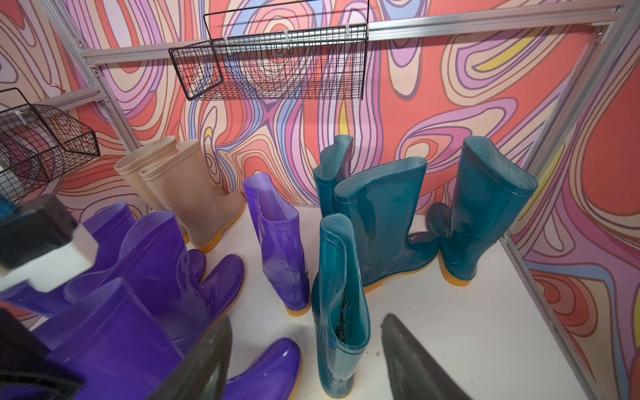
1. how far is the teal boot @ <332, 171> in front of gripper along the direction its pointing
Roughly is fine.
Approx. 32 cm
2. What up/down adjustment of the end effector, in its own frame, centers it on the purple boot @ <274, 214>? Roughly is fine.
Down: 8 cm
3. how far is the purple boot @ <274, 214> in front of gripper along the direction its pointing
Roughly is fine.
Approx. 23 cm
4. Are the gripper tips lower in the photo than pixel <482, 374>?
No
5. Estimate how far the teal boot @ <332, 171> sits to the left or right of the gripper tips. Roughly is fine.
Right: 4 cm
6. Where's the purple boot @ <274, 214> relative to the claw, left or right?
Left
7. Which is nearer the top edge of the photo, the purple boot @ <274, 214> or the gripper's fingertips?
The purple boot @ <274, 214>
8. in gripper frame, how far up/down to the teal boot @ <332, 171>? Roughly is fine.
Down: 5 cm
